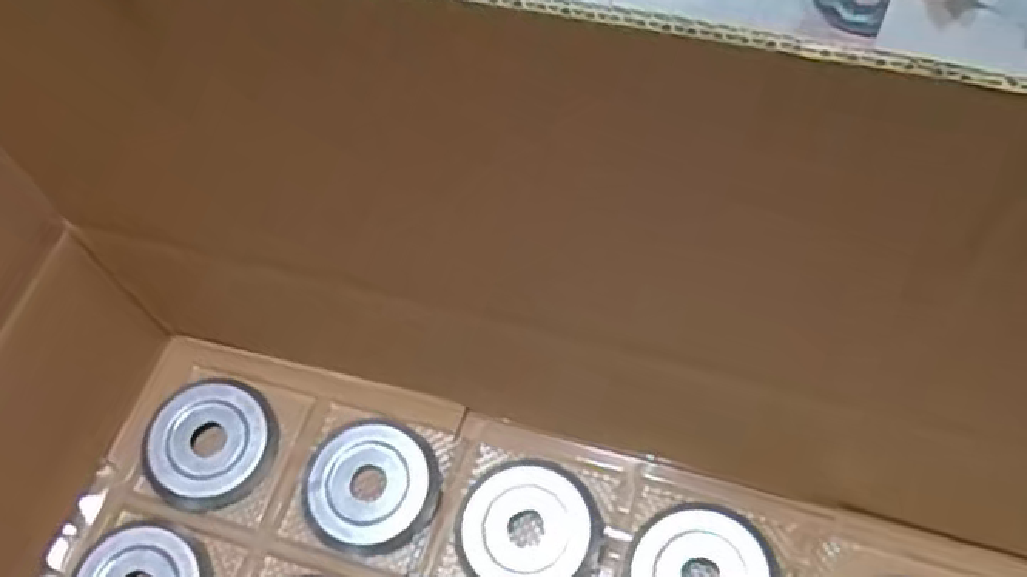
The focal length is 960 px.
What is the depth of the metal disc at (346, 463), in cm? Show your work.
Opposite edges: (302, 485), (440, 485)
Real span ≈ 8.4 cm
Apparent span = 440 − 302 = 138 px
Distance from the camera = focal length × real span / apparent span = 960 × 8.4 / 138 = 58.4 cm
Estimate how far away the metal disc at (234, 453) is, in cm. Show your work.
Opposite edges: (142, 443), (277, 442)
Real span ≈ 8.5 cm
Apparent span = √((277 − 142)² + (443 − 442)²) = 135 px
Distance from the camera = focal length × real span / apparent span = 960 × 8.5 / 135 = 60.4 cm
